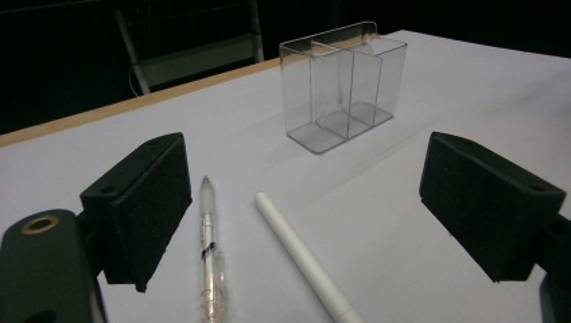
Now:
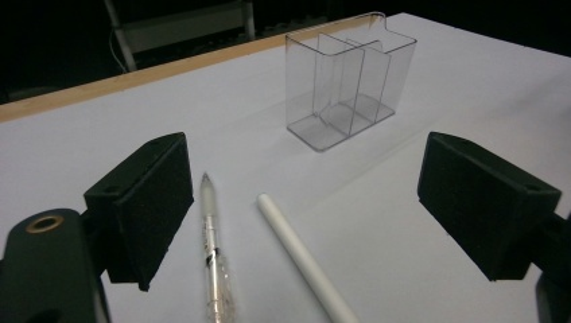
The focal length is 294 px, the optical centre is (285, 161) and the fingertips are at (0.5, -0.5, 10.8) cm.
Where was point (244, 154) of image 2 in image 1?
[244, 159]
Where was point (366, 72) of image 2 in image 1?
[358, 75]
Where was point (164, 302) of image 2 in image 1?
[160, 294]
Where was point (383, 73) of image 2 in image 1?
[375, 76]
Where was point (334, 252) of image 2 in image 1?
[331, 246]
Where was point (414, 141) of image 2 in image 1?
[412, 142]
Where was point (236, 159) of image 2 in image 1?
[236, 164]
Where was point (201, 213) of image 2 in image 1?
[200, 211]
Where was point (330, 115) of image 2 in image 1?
[327, 120]
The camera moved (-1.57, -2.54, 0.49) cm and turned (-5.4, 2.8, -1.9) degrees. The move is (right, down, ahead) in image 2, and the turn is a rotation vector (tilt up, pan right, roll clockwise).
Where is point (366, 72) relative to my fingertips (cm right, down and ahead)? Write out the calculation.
Same point in image 1: (358, 75)
Lens distortion: small
Without the rotation = (358, 75) rotated by (5.4, -2.8, 1.9) degrees = (348, 47)
Shift in y = 47 - 72 = -25 px
Pixels from centre = 47 - 161 = -114 px
Depth = (focal length × move down - pixels from centre × move ahead) / shift = (294 × (-2.54) - (-114) × 0.49) / (-25) = (-746.76 - (-55.86)) / (-25) = -690.9 / (-25) = 27.6 cm
Right of the camera ≈ 7.7 cm
Down from the camera ≈ -8.5 cm
From the fingertips = (right, down, depth) - fingertips = (7.7, -8.5, 27.6) - (0.5, -0.5, 10.8) = (7.2, -8.0, 16.8) cm
Would the fingertips close on that exact spot? no
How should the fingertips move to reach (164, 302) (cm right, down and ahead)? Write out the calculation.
Same point in image 1: (160, 294)
Lens distortion: small
Without the rotation = (160, 294) rotated by (5.4, -2.8, 1.9) degrees = (144, 260)
Shift in y = 260 - 302 = -42 px
Pixels from centre = 260 - 161 = 99 px
Depth = (focal length × move down - pixels from centre × move ahead) / shift = (294 × (-2.54) - 99 × 0.49) / (-42) = (-746.76 - 48.51) / (-42) = -795.27 / (-42) = 18.9 cm
Right of the camera = (x - centre x) × depth / focal length = (164 - 285) × 18.9 / 294 = -7.8 cm
Down from the camera = (y - centre y) × depth / focal length = (302 - 161) × 18.9 / 294 = 9.1 cm
From the fingertips = (right, down, depth) - fingertips = (-7.8, 9.1, 18.9) - (0.5, -0.5, 10.8) = (-8.3, 9.6, 8.1) cm
Would the fingertips close on that exact spot? no
